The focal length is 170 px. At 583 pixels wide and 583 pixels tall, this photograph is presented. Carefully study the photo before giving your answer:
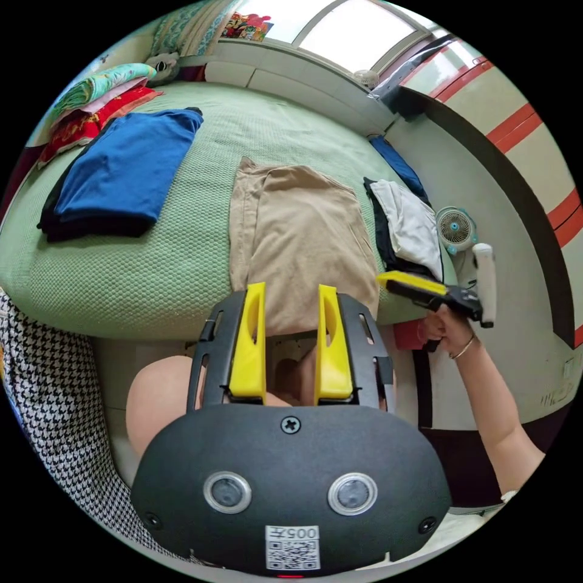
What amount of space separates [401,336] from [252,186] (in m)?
1.216

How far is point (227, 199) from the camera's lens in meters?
0.269

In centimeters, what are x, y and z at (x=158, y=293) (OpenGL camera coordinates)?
(-19.0, 0.3, -19.4)

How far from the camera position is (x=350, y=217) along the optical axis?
0.391 m

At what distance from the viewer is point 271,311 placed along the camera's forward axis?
249 millimetres

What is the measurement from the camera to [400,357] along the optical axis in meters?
1.072

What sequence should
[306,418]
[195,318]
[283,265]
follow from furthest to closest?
[283,265]
[195,318]
[306,418]

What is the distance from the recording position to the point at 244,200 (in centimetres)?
27.9

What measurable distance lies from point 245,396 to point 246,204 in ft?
1.009

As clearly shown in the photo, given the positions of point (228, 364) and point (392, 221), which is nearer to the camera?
point (228, 364)

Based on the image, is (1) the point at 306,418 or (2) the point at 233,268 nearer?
(1) the point at 306,418

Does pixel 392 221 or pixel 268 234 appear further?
pixel 392 221

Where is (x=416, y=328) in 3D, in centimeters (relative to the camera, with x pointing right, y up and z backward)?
(77.7, -20.6, -90.6)

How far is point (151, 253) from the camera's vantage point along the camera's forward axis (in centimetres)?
19.5

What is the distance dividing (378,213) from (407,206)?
10.3 centimetres

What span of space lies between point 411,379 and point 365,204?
1341 mm

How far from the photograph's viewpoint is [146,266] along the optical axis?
188 mm

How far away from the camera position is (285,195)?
12.83 inches

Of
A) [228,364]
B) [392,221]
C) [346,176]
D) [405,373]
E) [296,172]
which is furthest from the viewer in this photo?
[405,373]

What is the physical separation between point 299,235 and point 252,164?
21.7 cm

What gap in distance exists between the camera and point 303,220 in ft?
1.049

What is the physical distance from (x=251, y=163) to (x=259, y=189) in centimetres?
9.6

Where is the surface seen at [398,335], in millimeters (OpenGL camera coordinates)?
(735, -282, -1059)
